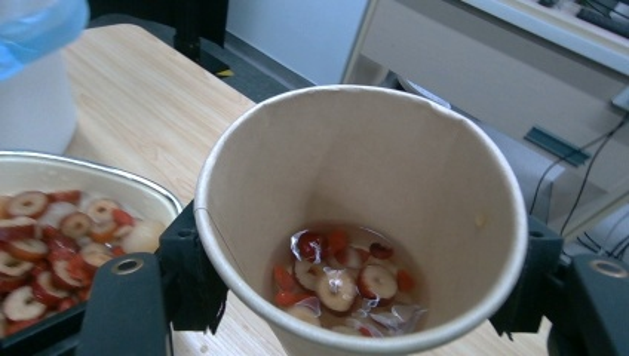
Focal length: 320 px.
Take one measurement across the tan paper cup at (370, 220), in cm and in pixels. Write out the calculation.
Physical size ~ 7.1 cm
Edges: (196, 220), (525, 220)
Size in pixels = 525 - 196 = 329 px
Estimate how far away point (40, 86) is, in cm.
28.2
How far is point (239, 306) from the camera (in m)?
0.285
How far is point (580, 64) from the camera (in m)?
1.046
